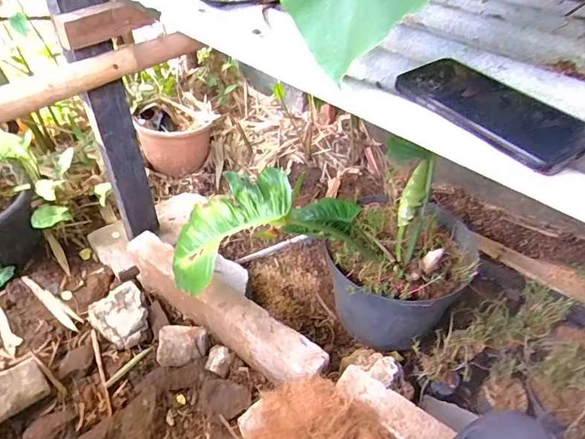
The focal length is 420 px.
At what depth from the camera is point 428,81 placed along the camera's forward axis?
0.40m

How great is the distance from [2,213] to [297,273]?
791mm

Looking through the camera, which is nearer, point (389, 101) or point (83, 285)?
point (389, 101)

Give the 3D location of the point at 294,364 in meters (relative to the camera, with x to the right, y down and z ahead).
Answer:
(0.005, 0.306, 0.880)

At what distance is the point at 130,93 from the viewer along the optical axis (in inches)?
64.53

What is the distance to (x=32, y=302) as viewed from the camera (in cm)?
111.0

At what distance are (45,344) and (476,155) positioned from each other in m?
1.07

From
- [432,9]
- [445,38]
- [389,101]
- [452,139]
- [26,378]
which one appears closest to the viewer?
[452,139]

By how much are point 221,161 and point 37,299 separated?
0.76m

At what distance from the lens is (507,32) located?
497mm

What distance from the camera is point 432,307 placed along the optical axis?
0.89 meters

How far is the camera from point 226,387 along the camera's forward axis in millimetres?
936

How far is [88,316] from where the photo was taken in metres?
1.07

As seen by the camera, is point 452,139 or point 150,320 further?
point 150,320

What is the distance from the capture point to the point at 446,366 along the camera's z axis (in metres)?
0.95

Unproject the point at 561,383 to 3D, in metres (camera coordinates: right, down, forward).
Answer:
(0.581, 0.354, 0.886)

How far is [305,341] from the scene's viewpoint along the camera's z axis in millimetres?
918

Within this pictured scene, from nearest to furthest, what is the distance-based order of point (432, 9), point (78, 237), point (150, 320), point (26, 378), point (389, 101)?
point (389, 101) < point (432, 9) < point (26, 378) < point (150, 320) < point (78, 237)

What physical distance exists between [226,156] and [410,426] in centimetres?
113.9

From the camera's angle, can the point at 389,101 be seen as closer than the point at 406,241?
Yes

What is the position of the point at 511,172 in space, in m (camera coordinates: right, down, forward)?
(0.174, -0.037, 0.328)

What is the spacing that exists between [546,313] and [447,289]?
249mm

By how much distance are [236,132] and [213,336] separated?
914mm
